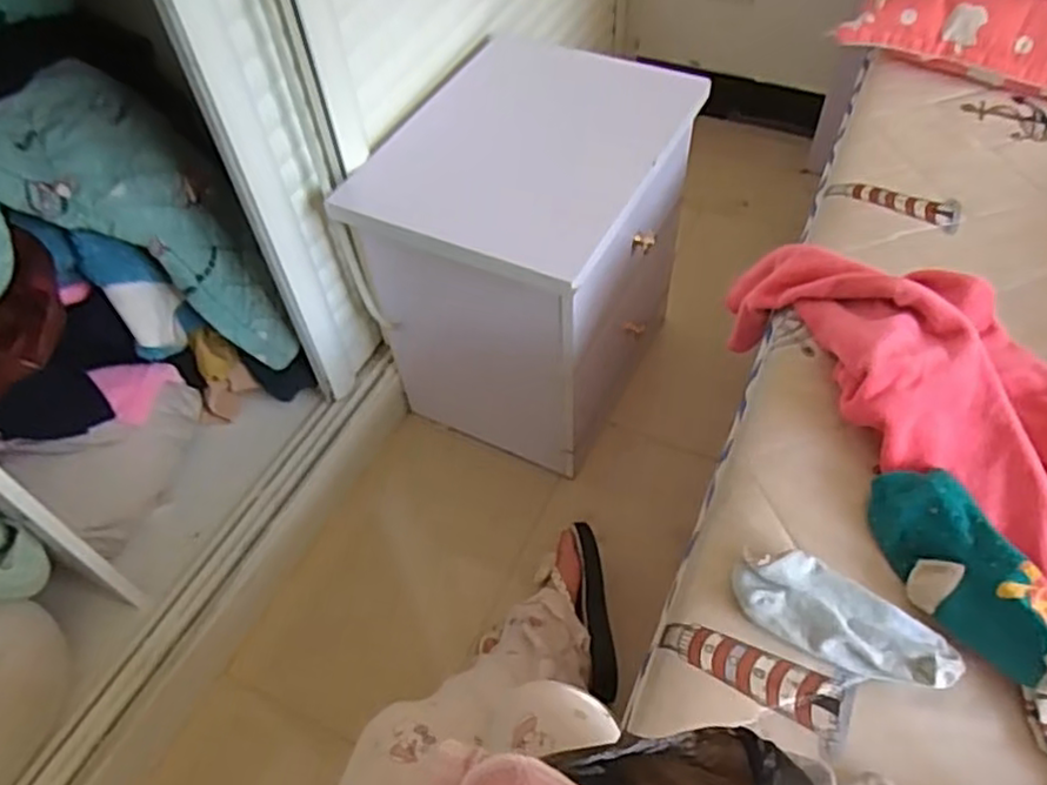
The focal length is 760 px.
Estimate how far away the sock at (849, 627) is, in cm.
58.2
